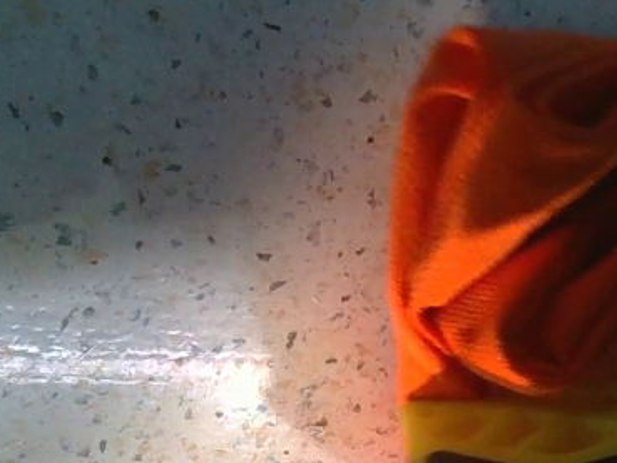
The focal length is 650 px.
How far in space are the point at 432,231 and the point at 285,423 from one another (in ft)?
0.203

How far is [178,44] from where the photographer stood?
4.41 inches

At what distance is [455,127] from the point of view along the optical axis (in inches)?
4.74

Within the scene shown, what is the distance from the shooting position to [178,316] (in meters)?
0.129

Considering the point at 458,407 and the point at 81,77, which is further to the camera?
the point at 458,407

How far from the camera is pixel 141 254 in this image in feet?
0.399

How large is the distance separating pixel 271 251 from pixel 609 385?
0.067 meters

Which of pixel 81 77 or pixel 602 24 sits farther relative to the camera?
pixel 602 24

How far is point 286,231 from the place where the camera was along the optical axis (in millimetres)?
133

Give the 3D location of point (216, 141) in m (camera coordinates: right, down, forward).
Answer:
(-0.017, -0.017, 0.121)

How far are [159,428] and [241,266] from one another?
0.132ft

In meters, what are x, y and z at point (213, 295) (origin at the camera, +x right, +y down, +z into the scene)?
(-0.019, 0.013, 0.131)

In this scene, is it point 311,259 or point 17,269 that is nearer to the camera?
point 17,269

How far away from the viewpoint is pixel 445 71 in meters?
0.123

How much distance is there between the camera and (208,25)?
0.113 metres

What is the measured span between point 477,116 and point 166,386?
0.265ft

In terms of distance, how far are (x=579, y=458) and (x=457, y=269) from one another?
0.120ft

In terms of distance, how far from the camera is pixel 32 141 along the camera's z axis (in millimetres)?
107

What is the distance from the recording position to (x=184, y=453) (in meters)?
0.141

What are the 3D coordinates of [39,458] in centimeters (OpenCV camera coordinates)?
(-5.5, 4.6, 12.7)
